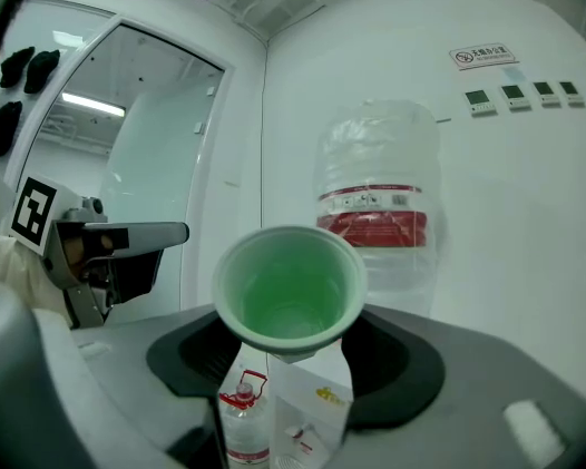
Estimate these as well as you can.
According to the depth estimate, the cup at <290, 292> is 110 millimetres from the camera.
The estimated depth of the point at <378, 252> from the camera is 244 millimetres.
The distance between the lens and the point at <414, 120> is 223 millimetres.
